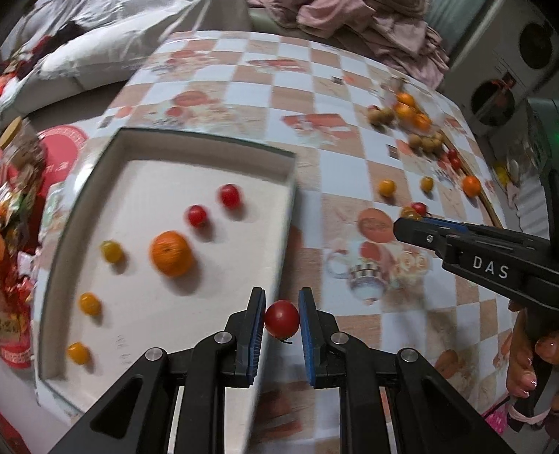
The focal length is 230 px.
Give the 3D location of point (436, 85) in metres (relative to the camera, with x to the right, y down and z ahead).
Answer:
(0.645, -0.597, 0.635)

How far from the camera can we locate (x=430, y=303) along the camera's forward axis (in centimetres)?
21.4

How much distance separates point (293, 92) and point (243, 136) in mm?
129

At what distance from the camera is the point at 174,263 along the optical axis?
0.517 ft

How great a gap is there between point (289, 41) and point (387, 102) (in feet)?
0.858

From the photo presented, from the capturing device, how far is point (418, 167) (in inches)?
11.54

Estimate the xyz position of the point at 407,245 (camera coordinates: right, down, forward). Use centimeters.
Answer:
(15.0, 2.1, 23.6)

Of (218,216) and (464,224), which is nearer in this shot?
(464,224)

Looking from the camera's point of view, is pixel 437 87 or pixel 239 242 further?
pixel 437 87

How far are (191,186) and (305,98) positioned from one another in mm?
218

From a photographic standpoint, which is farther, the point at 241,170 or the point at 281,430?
the point at 241,170

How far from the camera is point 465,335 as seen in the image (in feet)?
0.670

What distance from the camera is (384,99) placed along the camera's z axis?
0.327 meters

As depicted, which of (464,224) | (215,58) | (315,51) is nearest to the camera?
(464,224)

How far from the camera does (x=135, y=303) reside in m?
0.162

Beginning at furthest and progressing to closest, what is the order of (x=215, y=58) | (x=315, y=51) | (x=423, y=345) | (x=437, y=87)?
(x=437, y=87)
(x=315, y=51)
(x=215, y=58)
(x=423, y=345)

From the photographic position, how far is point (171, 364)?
0.204 ft

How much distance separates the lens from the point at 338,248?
220mm

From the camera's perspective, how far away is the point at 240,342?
74 mm

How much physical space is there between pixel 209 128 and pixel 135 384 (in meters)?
0.269

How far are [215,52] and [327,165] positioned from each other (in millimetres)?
329

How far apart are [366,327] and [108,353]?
0.247 m

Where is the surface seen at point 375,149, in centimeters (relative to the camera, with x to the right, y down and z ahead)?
(13.4, -11.0, 28.6)
